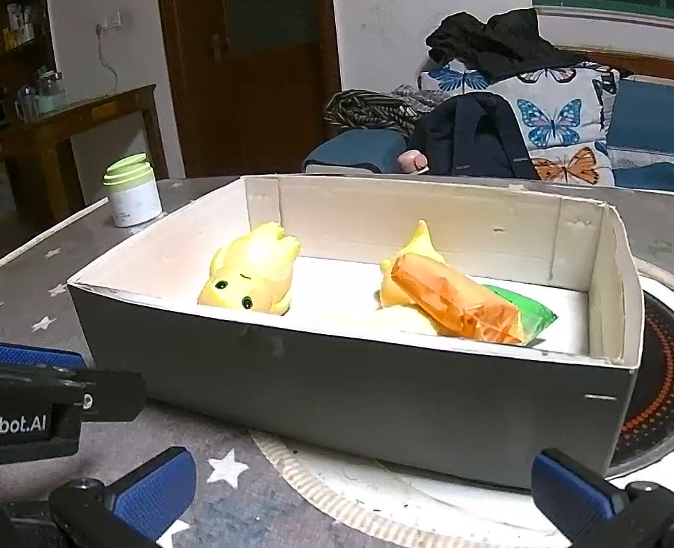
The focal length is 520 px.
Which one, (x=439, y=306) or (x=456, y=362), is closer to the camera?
(x=456, y=362)

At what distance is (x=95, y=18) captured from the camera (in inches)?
91.62

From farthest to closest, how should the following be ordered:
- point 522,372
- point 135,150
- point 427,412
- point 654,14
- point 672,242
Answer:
point 135,150 → point 654,14 → point 672,242 → point 427,412 → point 522,372

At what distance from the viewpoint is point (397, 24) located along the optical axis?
1920mm

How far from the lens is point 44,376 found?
0.116m

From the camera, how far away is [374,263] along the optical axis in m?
0.390

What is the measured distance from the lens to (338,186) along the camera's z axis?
377 millimetres

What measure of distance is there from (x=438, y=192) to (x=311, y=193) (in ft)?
0.312

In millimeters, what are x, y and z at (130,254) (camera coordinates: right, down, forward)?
(-131, -14, 311)

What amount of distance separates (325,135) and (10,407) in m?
2.409

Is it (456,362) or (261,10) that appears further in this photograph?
(261,10)

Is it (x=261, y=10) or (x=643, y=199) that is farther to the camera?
(x=261, y=10)

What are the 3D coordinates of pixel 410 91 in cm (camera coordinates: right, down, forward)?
(23.4, -60.4, 163.2)

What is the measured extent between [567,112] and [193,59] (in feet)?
5.776

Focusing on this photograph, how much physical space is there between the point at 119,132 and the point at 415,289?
8.922 ft

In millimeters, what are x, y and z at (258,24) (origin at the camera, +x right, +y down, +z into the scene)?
(-386, -1214, 2296)

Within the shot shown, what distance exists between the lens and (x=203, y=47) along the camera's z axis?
2372mm

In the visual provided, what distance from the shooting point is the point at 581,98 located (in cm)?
145.9

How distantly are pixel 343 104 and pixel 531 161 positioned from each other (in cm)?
61.4

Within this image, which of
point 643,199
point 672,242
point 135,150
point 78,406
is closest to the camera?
point 78,406

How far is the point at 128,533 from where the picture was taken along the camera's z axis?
6.9 cm

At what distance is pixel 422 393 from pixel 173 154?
2558mm

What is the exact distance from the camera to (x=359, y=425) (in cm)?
21.8
